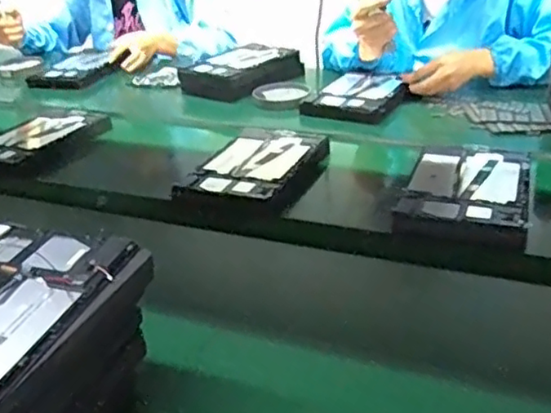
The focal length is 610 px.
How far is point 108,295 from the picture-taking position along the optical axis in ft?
1.364

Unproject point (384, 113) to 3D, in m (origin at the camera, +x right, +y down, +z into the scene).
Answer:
(0.211, -0.182, 1.191)

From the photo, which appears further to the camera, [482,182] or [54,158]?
[54,158]

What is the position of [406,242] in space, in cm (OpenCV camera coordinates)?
(16.4, 4.6, 77.1)

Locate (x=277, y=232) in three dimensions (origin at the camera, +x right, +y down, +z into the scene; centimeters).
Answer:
(0.3, 3.3, 78.9)

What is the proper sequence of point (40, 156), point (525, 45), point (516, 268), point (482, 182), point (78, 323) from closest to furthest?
1. point (78, 323)
2. point (516, 268)
3. point (482, 182)
4. point (40, 156)
5. point (525, 45)

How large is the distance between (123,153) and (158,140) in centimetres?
11.7

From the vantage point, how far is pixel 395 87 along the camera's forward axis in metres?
1.269

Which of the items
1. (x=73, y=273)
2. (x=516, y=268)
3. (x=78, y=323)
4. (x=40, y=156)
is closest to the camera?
(x=78, y=323)

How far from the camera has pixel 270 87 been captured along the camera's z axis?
1300 millimetres

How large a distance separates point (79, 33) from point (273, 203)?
1513 millimetres

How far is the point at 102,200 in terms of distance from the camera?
0.897 metres

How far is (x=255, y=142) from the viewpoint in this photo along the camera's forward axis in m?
1.016

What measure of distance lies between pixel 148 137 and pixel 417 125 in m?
0.602

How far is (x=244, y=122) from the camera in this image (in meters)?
1.306

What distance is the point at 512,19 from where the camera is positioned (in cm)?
137.5

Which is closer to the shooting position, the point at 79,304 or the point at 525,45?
the point at 79,304

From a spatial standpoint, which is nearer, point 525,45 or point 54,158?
point 54,158

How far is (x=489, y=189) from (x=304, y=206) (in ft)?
1.777

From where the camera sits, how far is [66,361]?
383 mm

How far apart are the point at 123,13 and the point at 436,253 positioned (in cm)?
144.1

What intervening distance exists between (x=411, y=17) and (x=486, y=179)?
727 mm

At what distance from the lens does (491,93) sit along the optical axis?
1227 mm
